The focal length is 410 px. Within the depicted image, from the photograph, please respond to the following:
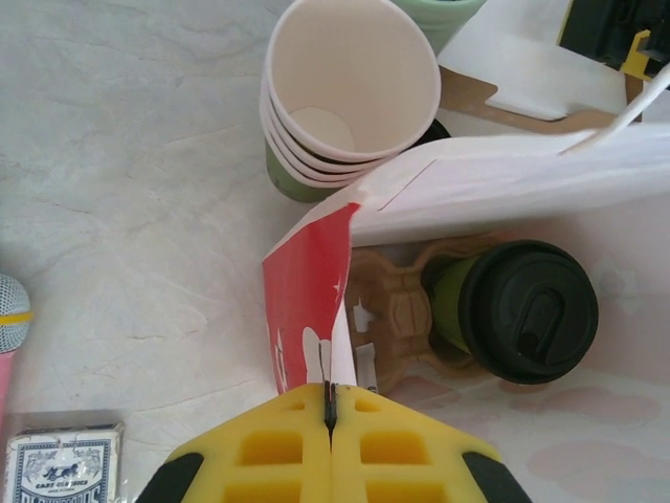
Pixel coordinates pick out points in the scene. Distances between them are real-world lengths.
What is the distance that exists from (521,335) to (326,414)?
0.617ft

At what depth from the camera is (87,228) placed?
306 millimetres

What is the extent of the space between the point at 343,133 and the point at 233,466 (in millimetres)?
273

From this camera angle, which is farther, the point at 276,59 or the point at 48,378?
the point at 48,378

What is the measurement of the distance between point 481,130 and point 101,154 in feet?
1.096

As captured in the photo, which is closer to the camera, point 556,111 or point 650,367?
point 650,367

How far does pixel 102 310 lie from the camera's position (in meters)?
0.302

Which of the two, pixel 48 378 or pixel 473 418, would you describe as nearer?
pixel 473 418

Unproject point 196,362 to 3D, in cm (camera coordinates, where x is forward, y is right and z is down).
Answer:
(31.3, -10.1, 8.3)

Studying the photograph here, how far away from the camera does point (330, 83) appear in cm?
26.5

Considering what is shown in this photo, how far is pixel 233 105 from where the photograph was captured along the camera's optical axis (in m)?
0.342

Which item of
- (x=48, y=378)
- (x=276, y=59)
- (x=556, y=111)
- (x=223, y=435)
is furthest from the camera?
(x=556, y=111)

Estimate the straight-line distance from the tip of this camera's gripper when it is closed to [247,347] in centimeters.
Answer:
24.2

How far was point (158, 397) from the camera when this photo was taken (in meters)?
0.304

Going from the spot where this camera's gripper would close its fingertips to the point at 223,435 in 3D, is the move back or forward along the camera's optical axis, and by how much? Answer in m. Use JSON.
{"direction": "back", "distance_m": 0.024}

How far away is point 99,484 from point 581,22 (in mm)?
483

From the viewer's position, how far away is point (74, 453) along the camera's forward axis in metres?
0.275

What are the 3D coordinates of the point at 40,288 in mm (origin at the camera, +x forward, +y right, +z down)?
(294, -209, 26)

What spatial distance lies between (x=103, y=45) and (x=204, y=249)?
0.596 feet

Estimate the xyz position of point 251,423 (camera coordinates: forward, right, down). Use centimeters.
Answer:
(7.3, -1.4, 3.0)

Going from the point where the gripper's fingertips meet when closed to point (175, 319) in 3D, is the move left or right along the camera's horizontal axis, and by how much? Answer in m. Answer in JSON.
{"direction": "left", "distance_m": 0.118}

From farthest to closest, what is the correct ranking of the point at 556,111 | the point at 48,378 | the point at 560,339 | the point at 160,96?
the point at 556,111, the point at 160,96, the point at 48,378, the point at 560,339

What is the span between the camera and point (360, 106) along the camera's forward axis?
0.928 ft

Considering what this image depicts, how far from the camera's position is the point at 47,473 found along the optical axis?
270 mm

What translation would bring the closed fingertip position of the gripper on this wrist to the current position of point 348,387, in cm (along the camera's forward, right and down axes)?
(-0.5, 0.3, -0.7)

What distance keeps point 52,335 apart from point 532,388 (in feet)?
1.076

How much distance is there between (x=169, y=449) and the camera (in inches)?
11.86
